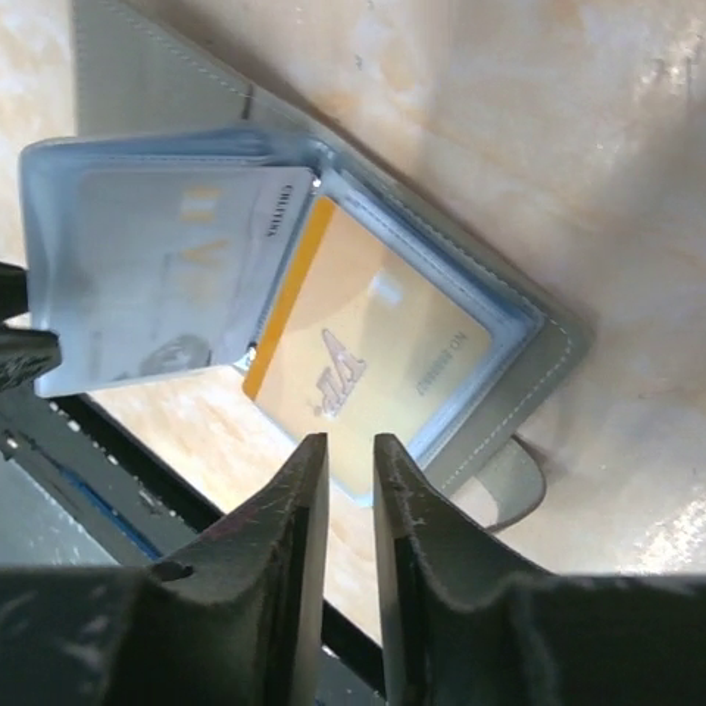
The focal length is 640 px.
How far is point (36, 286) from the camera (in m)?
0.14
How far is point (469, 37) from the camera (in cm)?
12.4
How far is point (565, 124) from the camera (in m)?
0.12
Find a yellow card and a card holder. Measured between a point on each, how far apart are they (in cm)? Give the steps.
Yellow card: pixel (374, 346), depth ≈ 16.3 cm
Card holder: pixel (183, 94), depth ≈ 17.9 cm
Offset across the image ≈ 9.0 cm
Depth offset = 17.9 - 16.3 = 1.6 cm
Total distance = √(offset across the image² + depth offset²) = √(9.0² + 1.6²) = 9.1 cm
